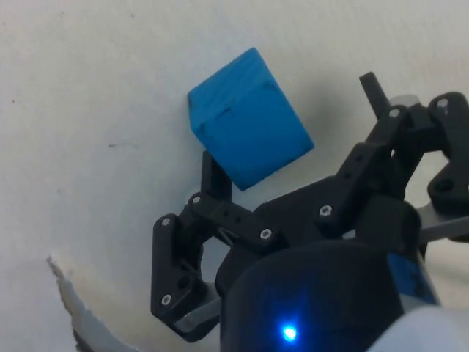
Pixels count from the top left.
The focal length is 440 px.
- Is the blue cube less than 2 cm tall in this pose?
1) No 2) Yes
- 1
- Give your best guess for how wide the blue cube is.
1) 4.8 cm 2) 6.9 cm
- 1
